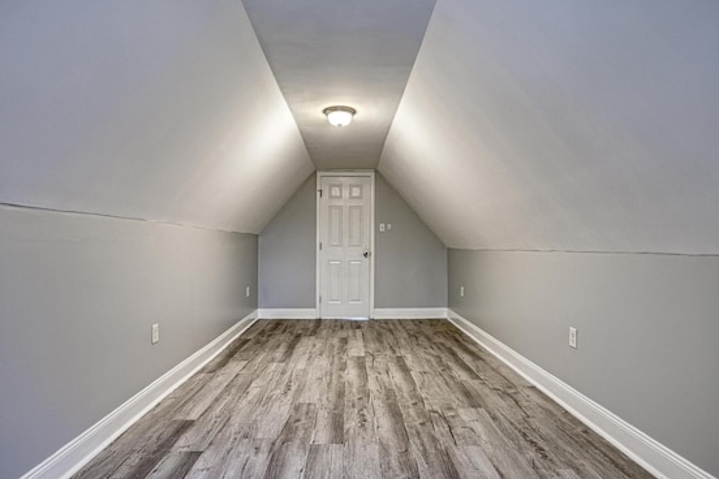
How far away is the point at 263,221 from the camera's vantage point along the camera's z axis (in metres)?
5.80

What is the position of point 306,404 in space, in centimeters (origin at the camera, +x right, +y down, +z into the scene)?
(-32, 100, 286)

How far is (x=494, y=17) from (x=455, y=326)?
424 centimetres

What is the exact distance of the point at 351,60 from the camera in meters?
2.65

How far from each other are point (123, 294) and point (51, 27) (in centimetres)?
151

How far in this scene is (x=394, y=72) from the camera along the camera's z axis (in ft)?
9.28

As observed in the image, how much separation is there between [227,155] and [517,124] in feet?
6.19

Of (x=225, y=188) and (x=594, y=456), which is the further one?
(x=225, y=188)

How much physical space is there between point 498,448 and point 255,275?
14.0 ft

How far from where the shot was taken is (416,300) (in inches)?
245

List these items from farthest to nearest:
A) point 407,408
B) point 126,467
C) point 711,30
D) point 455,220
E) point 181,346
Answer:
point 455,220 → point 181,346 → point 407,408 → point 126,467 → point 711,30

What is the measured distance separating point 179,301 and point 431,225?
11.4 ft

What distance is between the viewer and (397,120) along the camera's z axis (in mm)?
3742

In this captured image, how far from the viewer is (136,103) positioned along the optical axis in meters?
1.87

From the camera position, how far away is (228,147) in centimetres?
310

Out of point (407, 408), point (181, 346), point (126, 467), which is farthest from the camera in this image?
point (181, 346)

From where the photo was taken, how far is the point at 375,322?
5917 millimetres

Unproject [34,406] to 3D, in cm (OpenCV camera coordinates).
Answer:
(-121, 62, 173)

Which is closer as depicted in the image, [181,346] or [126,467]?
[126,467]

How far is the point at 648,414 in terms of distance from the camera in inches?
83.2

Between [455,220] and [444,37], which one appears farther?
[455,220]

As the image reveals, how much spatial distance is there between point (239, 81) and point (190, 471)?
75.6 inches

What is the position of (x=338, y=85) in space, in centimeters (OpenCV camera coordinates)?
(-14, -99, 302)
